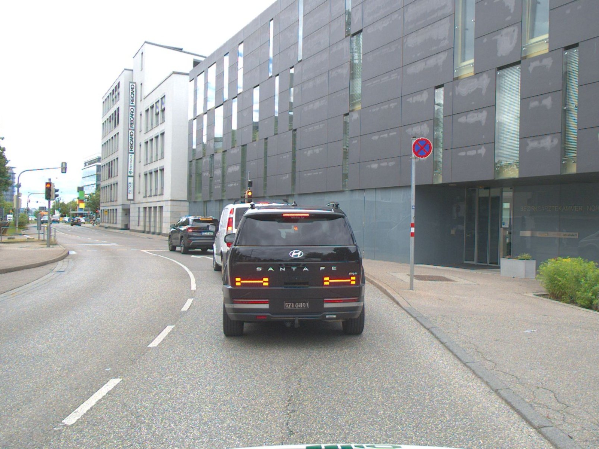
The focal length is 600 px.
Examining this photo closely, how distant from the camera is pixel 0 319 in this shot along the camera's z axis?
32.5 ft

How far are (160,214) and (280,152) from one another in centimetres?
3122

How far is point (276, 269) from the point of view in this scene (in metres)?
7.29

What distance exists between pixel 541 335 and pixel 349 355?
265cm

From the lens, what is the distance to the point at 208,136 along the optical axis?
1782 inches

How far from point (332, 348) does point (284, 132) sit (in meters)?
26.1

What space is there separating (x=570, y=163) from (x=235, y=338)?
1145 cm

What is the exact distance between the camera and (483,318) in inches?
363

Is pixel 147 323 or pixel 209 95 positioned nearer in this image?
pixel 147 323

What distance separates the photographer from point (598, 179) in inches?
696

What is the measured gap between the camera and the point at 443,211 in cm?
2265

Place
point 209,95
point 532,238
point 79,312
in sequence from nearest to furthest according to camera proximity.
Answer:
point 79,312
point 532,238
point 209,95

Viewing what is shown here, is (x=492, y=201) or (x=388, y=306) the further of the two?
(x=492, y=201)

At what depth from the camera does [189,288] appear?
45.3ft

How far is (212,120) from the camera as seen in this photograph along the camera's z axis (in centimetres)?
4488

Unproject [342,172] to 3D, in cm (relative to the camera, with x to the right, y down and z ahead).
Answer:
(191, -221, 2674)

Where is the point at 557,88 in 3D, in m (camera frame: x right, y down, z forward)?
(6.90, -3.48, 15.89)

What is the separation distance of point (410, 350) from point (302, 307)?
4.57 ft

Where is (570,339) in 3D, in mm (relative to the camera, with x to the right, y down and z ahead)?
(3452, 1401, 7593)

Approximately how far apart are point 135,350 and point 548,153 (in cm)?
1284

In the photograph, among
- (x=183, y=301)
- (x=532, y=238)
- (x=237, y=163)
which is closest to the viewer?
(x=183, y=301)

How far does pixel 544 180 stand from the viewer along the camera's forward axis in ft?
60.4

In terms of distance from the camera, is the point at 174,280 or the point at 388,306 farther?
the point at 174,280
